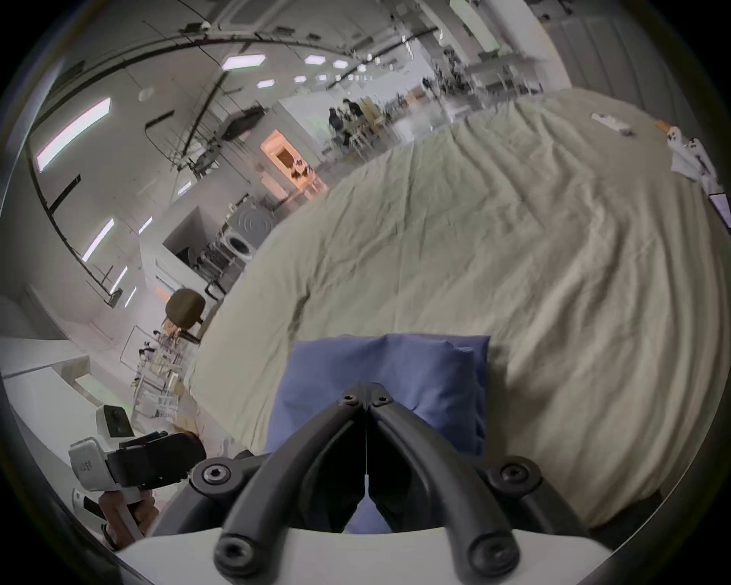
Can you tell how far the spot at pixel x=304, y=252 is from the camera?
=> Approximately 61 centimeters
I'd like to know which is nearer the camera: the spot at pixel x=548, y=234 or the spot at pixel x=410, y=160.
=> The spot at pixel x=548, y=234
Let me know whether the spot at pixel x=399, y=238 is farther from the camera than 57 centimeters. True or false?
=> False
In terms of depth, which comes first from the camera: the spot at pixel x=469, y=173 or the spot at pixel x=385, y=130?
=> The spot at pixel x=469, y=173
What is the distance between the camera and the spot at pixel x=469, y=243?
=> Approximately 26 centimeters
